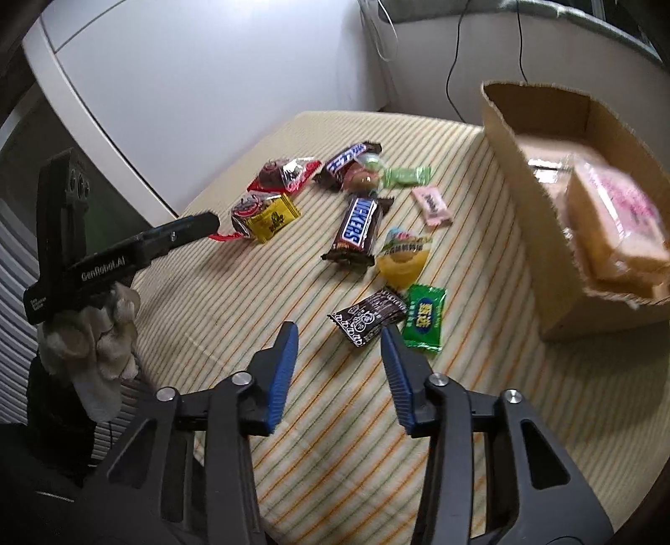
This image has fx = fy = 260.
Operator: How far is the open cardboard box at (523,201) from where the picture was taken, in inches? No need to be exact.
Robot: 6 in
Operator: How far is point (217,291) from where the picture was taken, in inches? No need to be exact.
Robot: 9 in
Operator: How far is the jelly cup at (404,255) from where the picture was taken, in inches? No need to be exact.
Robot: 7 in
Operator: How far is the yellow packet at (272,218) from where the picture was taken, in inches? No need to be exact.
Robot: 9 in
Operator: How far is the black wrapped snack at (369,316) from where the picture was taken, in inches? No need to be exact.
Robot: 6 in
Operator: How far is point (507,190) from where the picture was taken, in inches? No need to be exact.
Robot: 7 in
